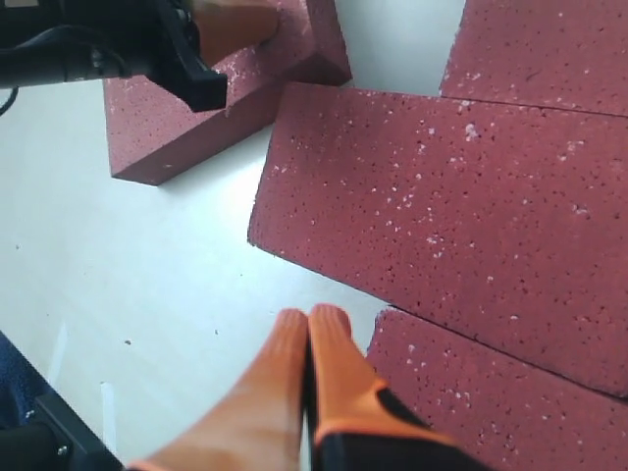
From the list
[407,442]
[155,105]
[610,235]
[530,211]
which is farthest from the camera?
[155,105]

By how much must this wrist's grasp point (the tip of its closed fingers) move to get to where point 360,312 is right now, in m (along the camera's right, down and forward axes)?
(0.034, 0.035, 0.215)

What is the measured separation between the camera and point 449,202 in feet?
0.840

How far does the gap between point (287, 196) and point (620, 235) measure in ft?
0.613

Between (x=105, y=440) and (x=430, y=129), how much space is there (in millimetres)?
437

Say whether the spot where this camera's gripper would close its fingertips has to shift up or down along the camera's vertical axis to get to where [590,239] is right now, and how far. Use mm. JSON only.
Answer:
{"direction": "up", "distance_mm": 21}

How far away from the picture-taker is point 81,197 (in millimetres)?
562

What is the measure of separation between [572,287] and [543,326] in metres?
0.022

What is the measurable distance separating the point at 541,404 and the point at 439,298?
0.065 metres

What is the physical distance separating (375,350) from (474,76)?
15.8 cm

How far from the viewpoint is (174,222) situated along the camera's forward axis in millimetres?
465

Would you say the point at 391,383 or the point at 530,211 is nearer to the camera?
the point at 530,211

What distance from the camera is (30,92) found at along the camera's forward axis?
666 mm

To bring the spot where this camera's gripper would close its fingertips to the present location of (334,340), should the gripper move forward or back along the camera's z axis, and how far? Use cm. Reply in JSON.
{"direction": "back", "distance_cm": 2.3}

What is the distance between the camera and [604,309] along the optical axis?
8.29 inches

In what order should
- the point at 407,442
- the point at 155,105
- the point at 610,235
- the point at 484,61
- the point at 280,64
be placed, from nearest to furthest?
1. the point at 407,442
2. the point at 610,235
3. the point at 484,61
4. the point at 280,64
5. the point at 155,105

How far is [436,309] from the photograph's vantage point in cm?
25.3

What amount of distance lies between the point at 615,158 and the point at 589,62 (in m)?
0.047

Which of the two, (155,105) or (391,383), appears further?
(155,105)

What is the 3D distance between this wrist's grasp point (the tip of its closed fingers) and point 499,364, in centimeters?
14.7

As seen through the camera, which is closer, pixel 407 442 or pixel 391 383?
pixel 407 442

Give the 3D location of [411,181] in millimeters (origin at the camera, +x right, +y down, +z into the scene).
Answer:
(55, -19, 270)

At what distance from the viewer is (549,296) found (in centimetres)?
22.3

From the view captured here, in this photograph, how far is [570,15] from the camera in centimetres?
23.4

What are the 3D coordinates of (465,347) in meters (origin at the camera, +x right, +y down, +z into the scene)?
(0.076, 0.066, 0.241)

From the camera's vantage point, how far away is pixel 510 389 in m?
0.226

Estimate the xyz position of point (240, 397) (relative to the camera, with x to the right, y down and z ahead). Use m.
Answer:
(-0.011, 0.029, 0.077)
